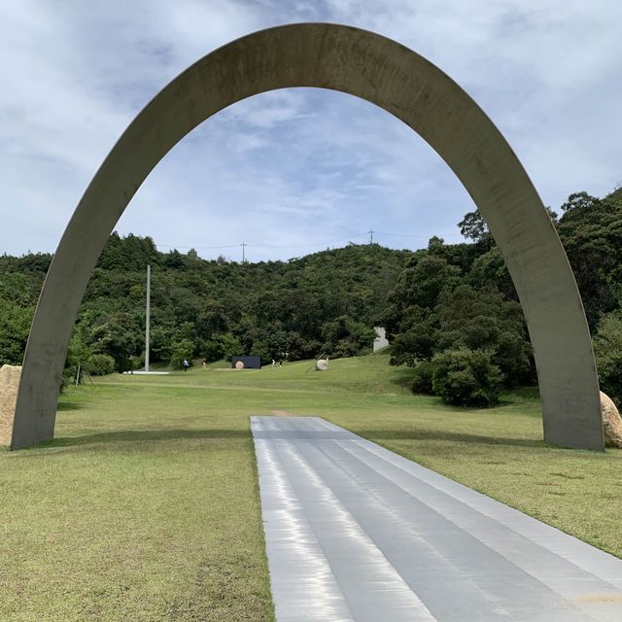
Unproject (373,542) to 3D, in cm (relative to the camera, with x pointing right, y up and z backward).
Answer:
(49, -181, -458)

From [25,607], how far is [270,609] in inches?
52.7

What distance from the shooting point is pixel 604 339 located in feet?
70.1

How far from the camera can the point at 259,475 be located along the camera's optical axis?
738 cm

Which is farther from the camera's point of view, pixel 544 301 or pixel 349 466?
pixel 544 301

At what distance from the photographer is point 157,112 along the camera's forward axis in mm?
9852

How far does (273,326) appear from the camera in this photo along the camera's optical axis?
66312 mm

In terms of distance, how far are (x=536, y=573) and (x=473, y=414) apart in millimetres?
20233

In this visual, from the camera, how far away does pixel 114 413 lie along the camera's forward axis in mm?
18234

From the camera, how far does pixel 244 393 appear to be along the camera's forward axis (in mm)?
29469

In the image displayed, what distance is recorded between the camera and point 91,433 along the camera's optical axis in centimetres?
1210

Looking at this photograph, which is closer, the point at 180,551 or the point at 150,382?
the point at 180,551

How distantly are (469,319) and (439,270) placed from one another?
12.7m

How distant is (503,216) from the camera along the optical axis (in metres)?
10.7

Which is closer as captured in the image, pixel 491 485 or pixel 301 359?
pixel 491 485

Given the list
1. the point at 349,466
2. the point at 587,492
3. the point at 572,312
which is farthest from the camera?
the point at 572,312

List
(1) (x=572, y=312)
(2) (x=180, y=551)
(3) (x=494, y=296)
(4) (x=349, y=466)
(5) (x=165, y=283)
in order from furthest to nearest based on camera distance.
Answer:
1. (5) (x=165, y=283)
2. (3) (x=494, y=296)
3. (1) (x=572, y=312)
4. (4) (x=349, y=466)
5. (2) (x=180, y=551)

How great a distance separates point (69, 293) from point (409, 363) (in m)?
30.4

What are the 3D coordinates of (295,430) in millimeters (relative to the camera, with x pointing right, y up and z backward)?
(-346, -2736, -13500)

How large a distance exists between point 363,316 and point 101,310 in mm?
28546

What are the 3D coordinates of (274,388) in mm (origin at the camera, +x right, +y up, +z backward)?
(-2164, -4587, -34875)

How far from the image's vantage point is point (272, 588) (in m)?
3.51

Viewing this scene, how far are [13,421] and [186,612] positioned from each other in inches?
314
